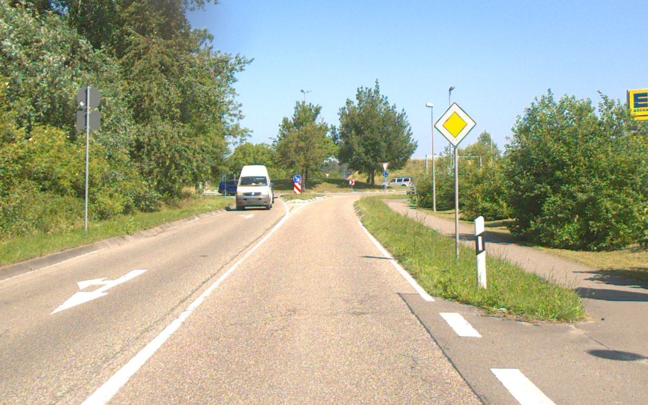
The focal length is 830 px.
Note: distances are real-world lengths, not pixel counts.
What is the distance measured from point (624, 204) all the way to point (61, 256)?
46.1 ft

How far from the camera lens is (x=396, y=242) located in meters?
19.1

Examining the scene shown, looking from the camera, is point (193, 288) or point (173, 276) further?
point (173, 276)

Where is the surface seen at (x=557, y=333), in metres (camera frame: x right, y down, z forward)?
(2.43, 1.30, 8.63)

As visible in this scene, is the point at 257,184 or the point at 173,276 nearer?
the point at 173,276

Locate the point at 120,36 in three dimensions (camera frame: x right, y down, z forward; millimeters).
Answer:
(-9912, -7723, 40236)

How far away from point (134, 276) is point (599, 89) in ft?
49.1

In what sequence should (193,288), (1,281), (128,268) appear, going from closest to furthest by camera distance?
(193,288), (1,281), (128,268)

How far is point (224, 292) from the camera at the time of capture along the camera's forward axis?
11.2 metres

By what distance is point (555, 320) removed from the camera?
9331 millimetres

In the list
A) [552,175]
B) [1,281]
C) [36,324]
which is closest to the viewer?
[36,324]

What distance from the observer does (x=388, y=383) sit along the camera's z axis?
6.34 m

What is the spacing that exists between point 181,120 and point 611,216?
98.8 ft

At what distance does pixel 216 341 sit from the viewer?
796 cm

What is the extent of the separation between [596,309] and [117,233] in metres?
13.7

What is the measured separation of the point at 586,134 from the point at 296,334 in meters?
16.9

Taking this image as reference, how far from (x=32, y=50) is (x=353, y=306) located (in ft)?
81.4

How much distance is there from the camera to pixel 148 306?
10.1 m

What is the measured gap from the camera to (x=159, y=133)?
3924cm

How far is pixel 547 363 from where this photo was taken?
23.2 feet

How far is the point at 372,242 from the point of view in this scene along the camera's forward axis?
20405 mm

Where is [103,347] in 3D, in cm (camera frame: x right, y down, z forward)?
(-202, 127, 766)
